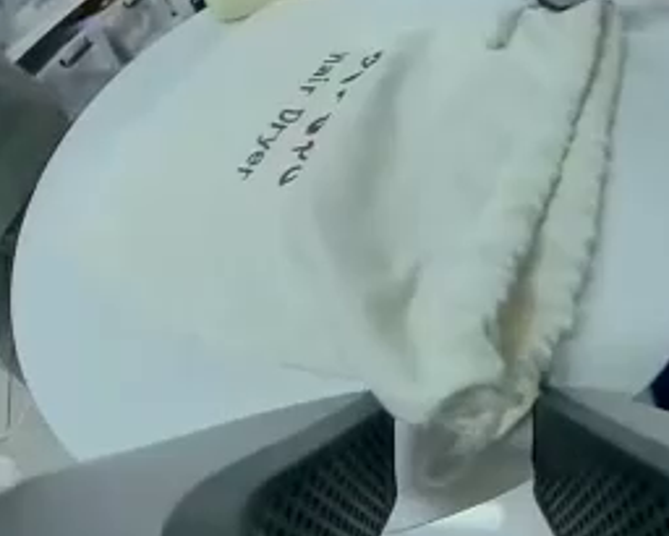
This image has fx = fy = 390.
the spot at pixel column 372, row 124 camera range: 165 millimetres.
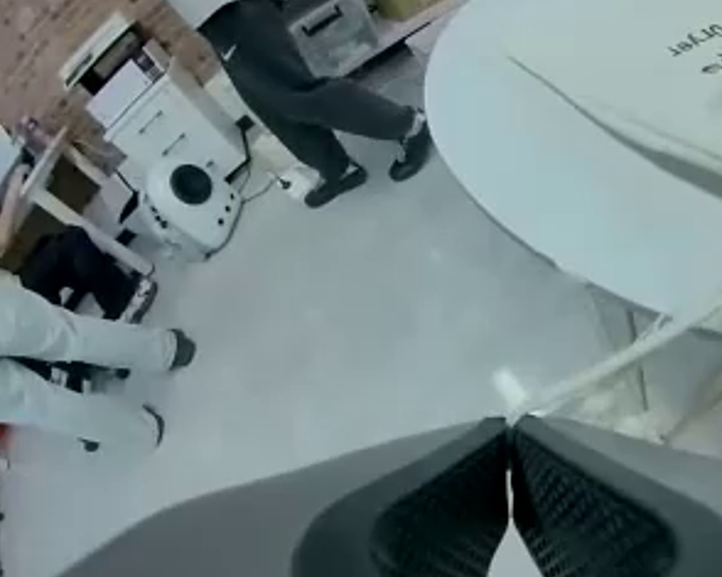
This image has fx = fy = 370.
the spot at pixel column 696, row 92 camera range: 114 millimetres.
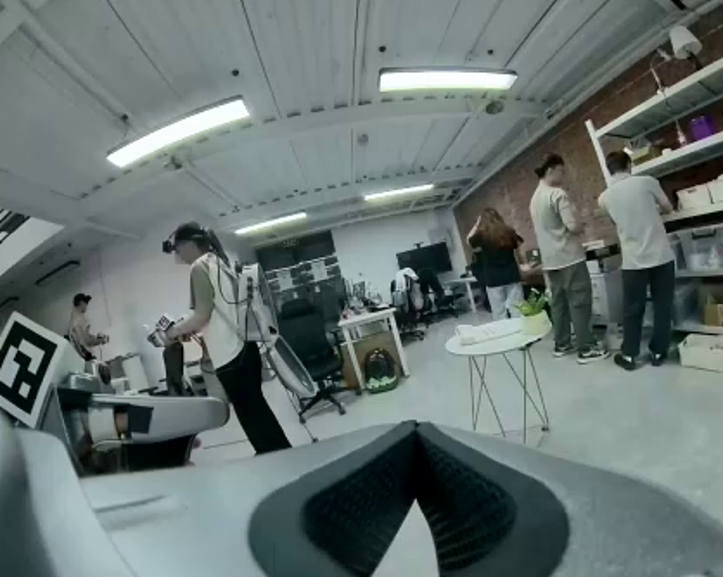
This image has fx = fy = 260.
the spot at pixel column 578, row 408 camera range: 1100 millimetres.
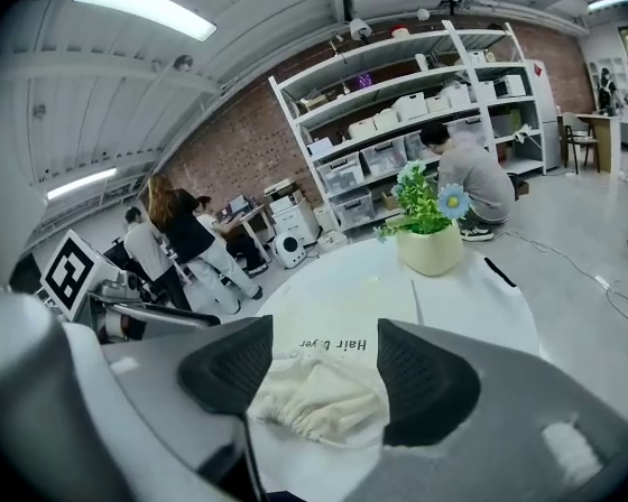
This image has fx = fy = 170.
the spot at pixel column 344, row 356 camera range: 203 millimetres.
